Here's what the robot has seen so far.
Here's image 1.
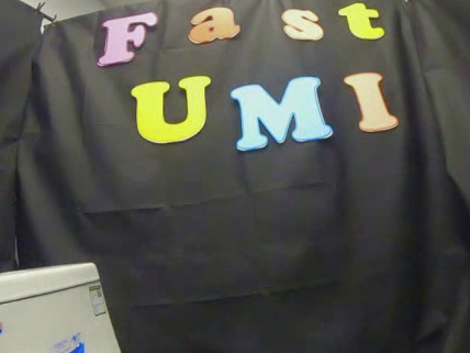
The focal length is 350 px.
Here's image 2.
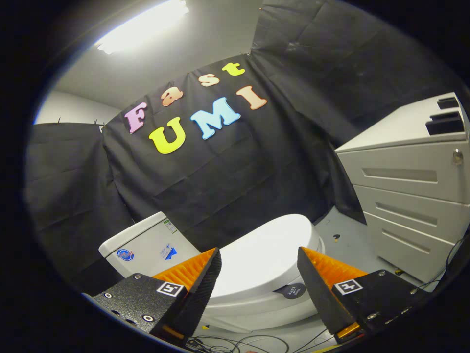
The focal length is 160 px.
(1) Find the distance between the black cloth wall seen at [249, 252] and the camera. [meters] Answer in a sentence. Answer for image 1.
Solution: Looking through the camera, the black cloth wall seen at [249, 252] is about 1.21 m away.
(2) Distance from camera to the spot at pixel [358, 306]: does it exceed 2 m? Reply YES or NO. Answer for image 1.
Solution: NO
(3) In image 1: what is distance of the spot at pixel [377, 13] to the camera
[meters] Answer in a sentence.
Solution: The picture puts the spot at pixel [377, 13] at a depth of 1.38 m.
